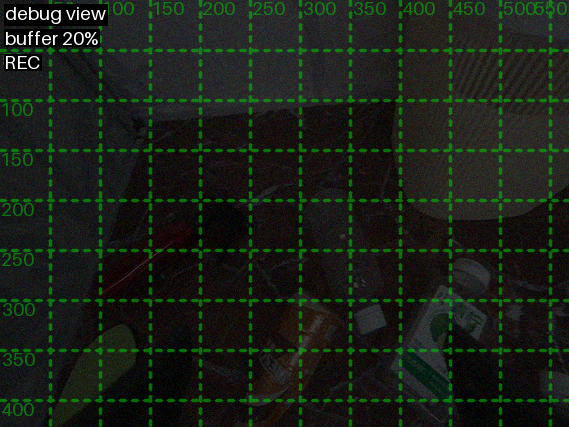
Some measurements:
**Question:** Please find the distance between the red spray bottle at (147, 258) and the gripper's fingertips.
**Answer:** ~13 inches

